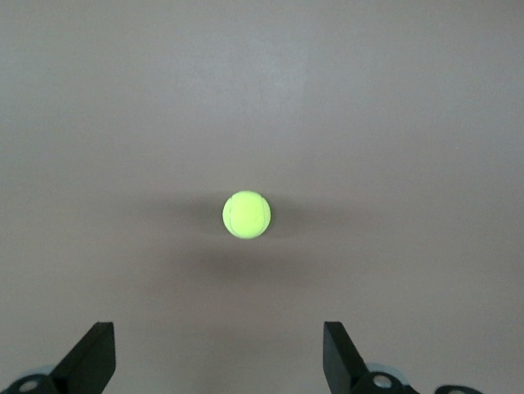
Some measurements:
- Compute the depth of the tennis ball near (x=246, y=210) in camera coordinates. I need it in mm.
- 471 mm.
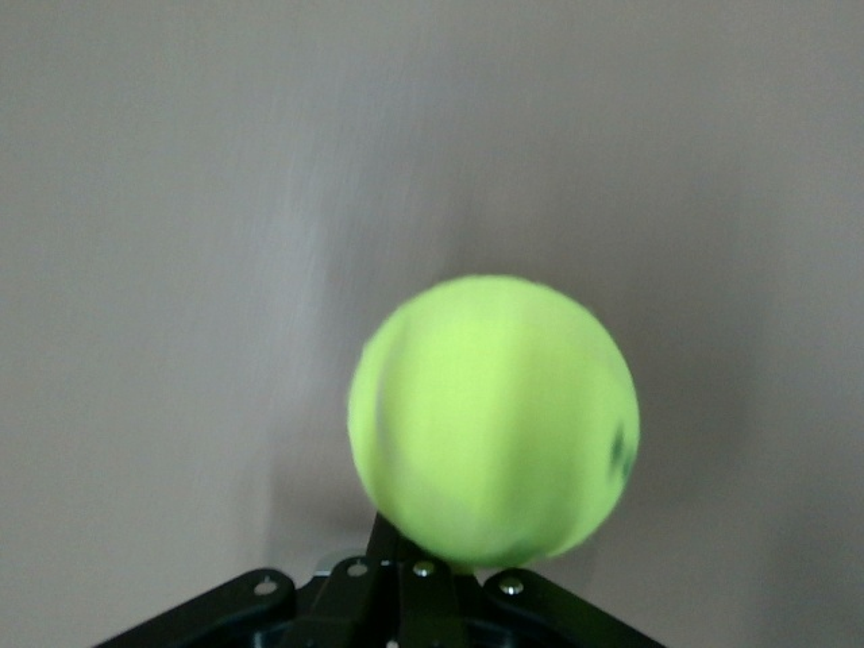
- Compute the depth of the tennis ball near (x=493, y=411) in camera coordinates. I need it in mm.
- 133 mm.
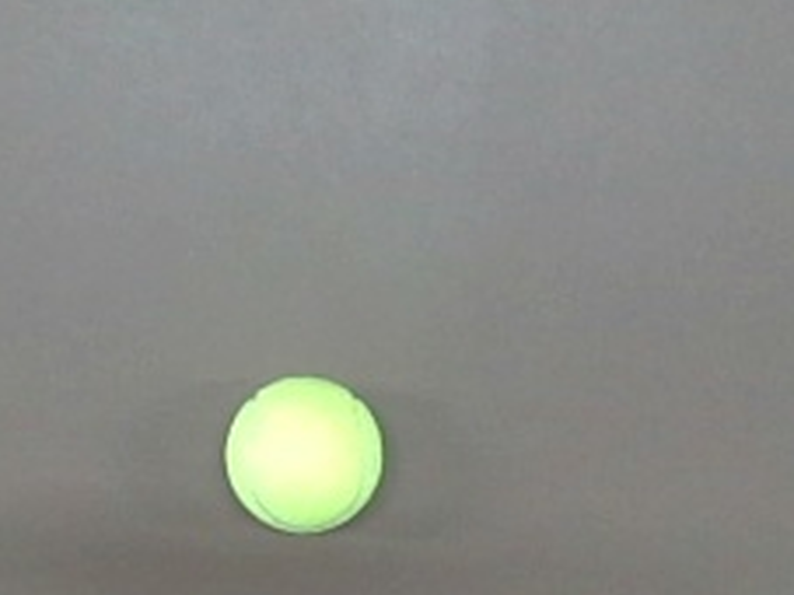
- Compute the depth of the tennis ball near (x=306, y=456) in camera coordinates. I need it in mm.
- 557 mm.
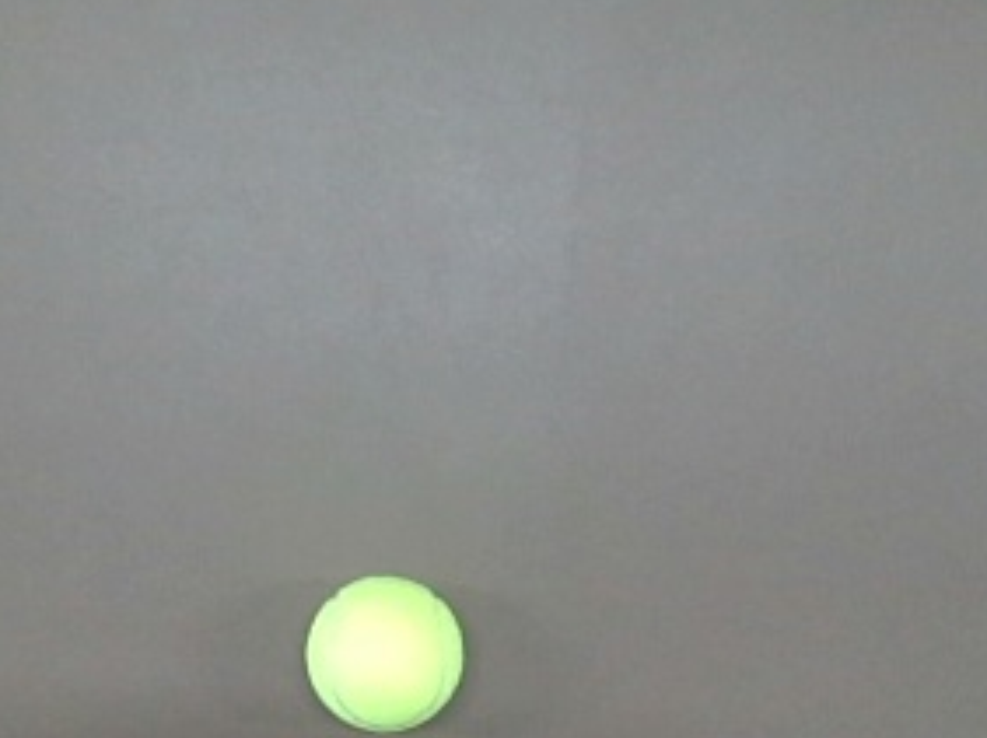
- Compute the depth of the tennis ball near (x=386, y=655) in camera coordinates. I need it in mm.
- 557 mm.
